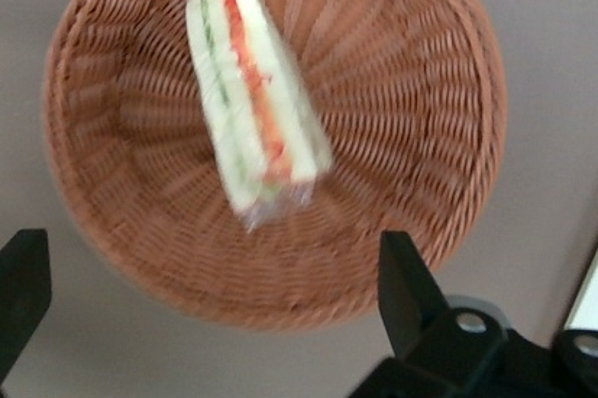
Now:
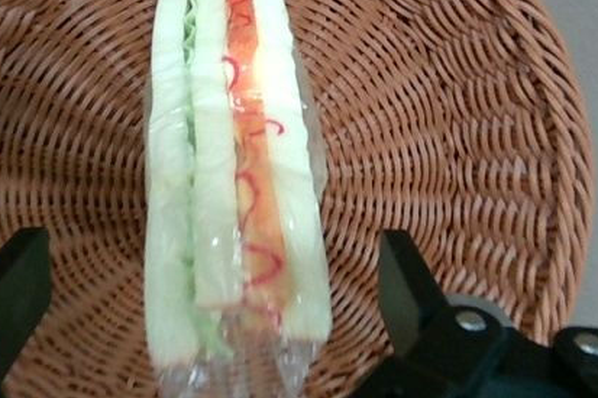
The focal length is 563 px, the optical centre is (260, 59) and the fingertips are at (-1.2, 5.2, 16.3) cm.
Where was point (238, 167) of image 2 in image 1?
[251, 108]
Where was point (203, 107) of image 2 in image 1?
[226, 80]
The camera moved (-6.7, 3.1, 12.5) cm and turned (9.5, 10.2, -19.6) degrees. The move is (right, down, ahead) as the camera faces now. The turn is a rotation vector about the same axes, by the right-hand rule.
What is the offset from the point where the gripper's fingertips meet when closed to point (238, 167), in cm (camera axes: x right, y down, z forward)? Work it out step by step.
In image 1: (251, 108)
Lens distortion: small
With the camera's turn undone = (251, 108) rotated by (-9.5, -10.2, 19.6) degrees = (116, 181)
Disparity in x = 116 - 238 = -122 px
Pixels from centre = 116 - 260 = -144 px
Depth = (focal length · move right - pixels from centre · move ahead) / disparity = (563 · (-6.7) - (-144) · 12.5) / (-122) = (-3772.1 - (-1800)) / (-122) = -1972.1 / (-122) = 16.2 cm
Right of the camera = (x - centre x) · depth / focal length = (238 - 260) · 16.2 / 563 = -0.6 cm
Down from the camera = (y - centre y) · depth / focal length = (167 - 59) · 16.2 / 563 = 3.1 cm
Offset = (right, down, depth) - fingertips = (-0.6, 3.1, 16.2) - (-1.2, 5.2, 16.3) = (0.6, -2.1, -0.1) cm
Is that point where the fingertips would close? no
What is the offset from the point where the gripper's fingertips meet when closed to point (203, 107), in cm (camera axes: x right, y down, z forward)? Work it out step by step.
In image 1: (226, 80)
Lens distortion: small
With the camera's turn undone = (226, 80) rotated by (-9.5, -10.2, 19.6) degrees = (102, 144)
Disparity in x = 102 - 203 = -101 px
Pixels from centre = 102 - 260 = -158 px
Depth = (focal length · move right - pixels from centre · move ahead) / disparity = (563 · (-6.7) - (-158) · 12.5) / (-101) = (-3772.1 - (-1975)) / (-101) = -1797.1 / (-101) = 17.8 cm
Right of the camera = (x - centre x) · depth / focal length = (203 - 260) · 17.8 / 563 = -1.8 cm
Down from the camera = (y - centre y) · depth / focal length = (107 - 59) · 17.8 / 563 = 1.5 cm
Offset = (right, down, depth) - fingertips = (-1.8, 1.5, 17.8) - (-1.2, 5.2, 16.3) = (-0.6, -3.7, 1.5) cm
Is that point where the fingertips would close? no
